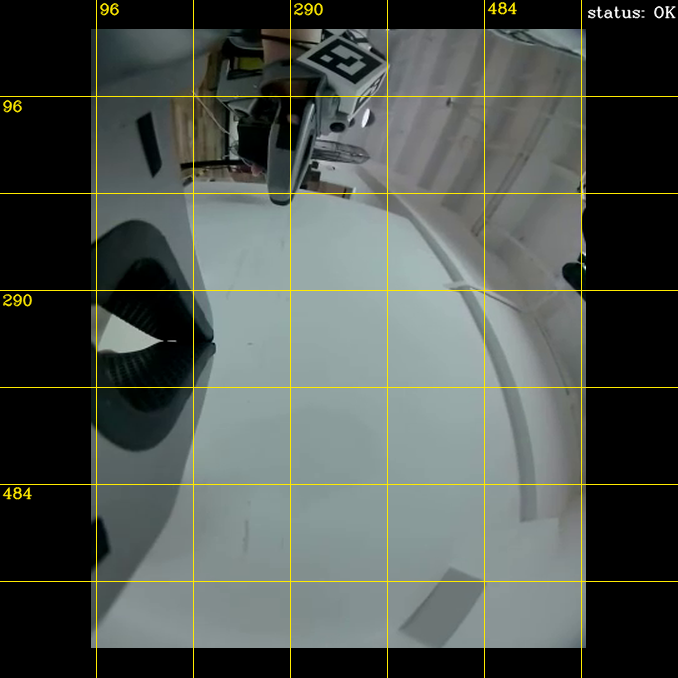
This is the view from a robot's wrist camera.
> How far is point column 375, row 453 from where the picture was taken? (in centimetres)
47.4
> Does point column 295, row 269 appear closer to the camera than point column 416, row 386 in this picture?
no
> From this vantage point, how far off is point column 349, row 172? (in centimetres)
383.1
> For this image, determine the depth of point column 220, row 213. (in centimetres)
88.9
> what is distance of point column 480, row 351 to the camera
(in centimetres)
91.3
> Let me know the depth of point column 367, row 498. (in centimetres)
40.2
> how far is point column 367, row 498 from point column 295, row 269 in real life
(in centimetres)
83.0
